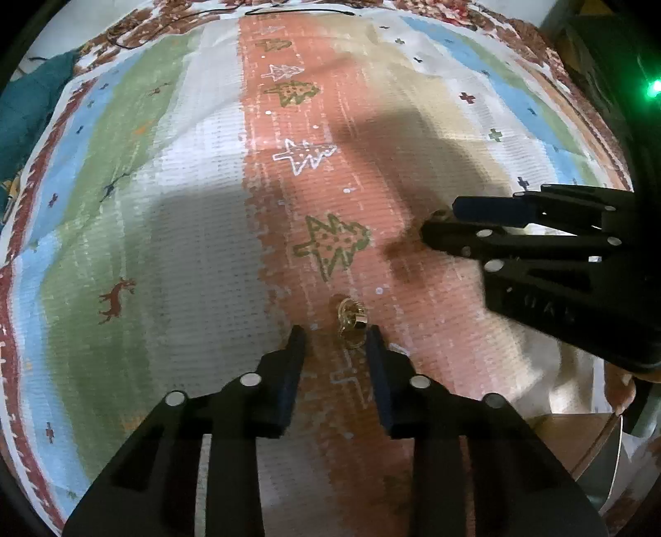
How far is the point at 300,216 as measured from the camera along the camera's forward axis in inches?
5.57

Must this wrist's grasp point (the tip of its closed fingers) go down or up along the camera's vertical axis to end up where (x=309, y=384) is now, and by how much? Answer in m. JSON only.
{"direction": "down", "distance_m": 0.019}

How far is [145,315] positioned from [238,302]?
0.059 metres

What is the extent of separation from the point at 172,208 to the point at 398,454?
0.193m

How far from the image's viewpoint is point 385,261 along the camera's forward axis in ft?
0.453

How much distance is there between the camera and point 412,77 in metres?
0.202

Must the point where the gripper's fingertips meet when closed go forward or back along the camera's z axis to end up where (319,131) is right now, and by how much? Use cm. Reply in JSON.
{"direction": "forward", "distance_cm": 3.3}

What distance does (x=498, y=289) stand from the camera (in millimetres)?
68

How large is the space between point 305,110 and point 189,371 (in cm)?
19.1

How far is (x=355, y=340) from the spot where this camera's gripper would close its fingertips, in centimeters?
1.2

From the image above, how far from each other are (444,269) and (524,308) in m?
0.082

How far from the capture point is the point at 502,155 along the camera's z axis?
7.23 inches

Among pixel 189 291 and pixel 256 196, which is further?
pixel 256 196

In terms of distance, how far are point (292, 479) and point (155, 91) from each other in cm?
35.7

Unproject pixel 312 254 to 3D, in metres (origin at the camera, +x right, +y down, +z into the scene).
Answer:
(-0.012, -0.010, 0.135)

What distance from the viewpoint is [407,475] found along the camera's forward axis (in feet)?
0.332

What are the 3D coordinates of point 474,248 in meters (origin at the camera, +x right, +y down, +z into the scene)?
(0.062, -0.011, 0.100)

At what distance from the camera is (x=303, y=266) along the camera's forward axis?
0.436ft

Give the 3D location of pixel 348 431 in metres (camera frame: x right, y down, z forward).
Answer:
(0.006, 0.077, 0.107)

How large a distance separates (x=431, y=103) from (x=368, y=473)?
0.289 m

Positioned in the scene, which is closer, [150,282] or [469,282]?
[150,282]

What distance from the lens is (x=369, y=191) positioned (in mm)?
150

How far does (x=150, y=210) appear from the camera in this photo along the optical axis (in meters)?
0.129

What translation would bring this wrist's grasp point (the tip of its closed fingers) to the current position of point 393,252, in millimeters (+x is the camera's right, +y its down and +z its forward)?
(33, -46, 10)

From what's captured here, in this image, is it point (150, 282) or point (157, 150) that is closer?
point (150, 282)
